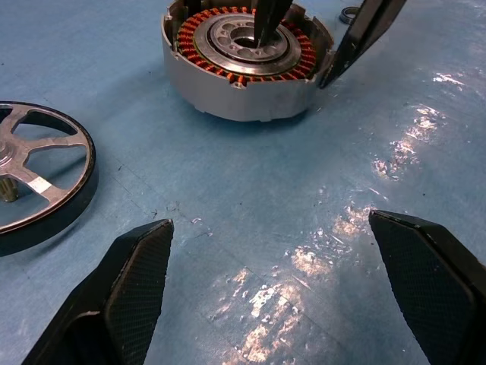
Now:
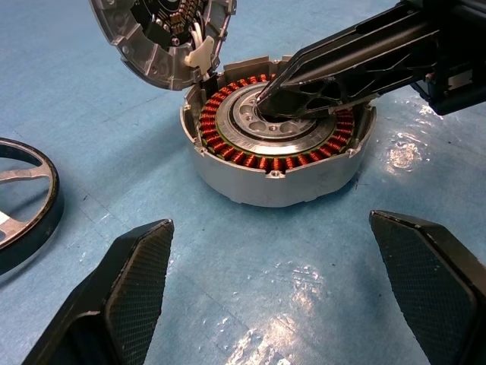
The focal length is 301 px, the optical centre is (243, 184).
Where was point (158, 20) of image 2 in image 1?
out of view
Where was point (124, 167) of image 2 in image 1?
[157, 138]
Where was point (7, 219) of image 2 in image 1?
[49, 186]
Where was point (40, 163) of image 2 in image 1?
[75, 132]
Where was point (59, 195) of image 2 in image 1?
[95, 165]
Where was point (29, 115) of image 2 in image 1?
[56, 81]
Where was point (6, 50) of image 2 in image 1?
[27, 12]
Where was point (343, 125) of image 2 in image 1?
moved
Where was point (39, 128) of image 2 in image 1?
[67, 96]
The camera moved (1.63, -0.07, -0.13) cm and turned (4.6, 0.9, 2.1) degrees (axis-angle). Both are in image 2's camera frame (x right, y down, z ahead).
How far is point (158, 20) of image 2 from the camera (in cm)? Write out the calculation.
Match in image 1: out of view, so can't triangulate
Estimated depth ≈ 13.0 cm
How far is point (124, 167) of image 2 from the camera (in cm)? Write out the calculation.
Match in image 1: (157, 138)
Lens distortion: small
Corrected for the turn = (157, 138) rotated by (-4.6, -0.9, -2.1) degrees = (151, 166)
Parallax in x = 151 - 124 = 27 px
Pixels from centre = 151 - 243 = -92 px
Depth = (focal length × move right - pixels from centre × move ahead) / parallax = (301 × 1.63 - (-92) × (-0.13)) / 27 = (490.63 - 11.96) / 27 = 478.67 / 27 = 17.7 cm
